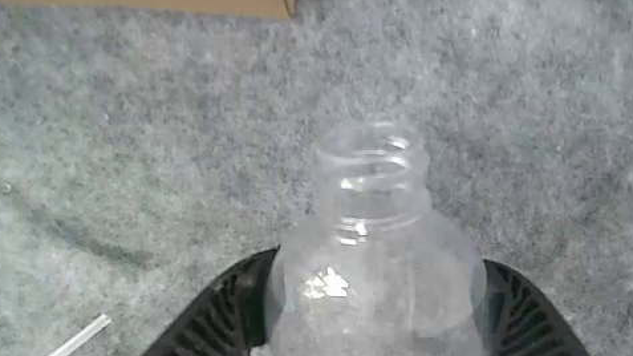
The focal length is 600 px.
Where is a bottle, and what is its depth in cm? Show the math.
Location: (376, 310)
Edges: (267, 309), (485, 309)
Size in the image = 485 - 267 = 218 px
Physical size ≈ 4.5 cm
Depth = focal length · physical size / size in the image = 600 · 4.5 / 218 = 12.4 cm
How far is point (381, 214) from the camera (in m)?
0.134
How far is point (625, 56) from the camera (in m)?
0.196
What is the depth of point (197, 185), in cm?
18.0
